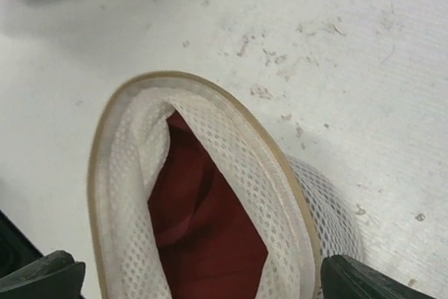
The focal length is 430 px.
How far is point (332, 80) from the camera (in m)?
0.33
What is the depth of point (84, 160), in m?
0.41
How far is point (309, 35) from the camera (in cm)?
34.7
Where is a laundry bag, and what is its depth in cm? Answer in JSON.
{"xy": [218, 216], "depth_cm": 29.1}
